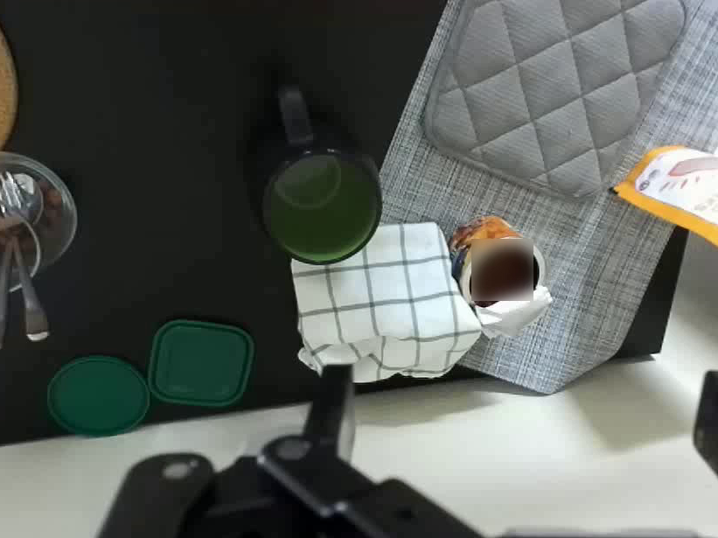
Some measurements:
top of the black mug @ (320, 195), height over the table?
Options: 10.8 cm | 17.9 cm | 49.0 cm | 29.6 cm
10.8 cm

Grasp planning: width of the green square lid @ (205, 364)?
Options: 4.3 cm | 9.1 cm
9.1 cm

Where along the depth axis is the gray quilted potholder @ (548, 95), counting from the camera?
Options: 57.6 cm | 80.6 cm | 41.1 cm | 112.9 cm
57.6 cm

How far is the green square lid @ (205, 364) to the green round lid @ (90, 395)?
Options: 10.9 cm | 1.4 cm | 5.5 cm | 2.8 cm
10.9 cm

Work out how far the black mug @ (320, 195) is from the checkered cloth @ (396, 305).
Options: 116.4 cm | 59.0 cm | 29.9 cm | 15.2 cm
15.2 cm

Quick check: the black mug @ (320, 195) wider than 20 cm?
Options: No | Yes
No

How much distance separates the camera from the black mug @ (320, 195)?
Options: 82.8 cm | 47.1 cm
47.1 cm

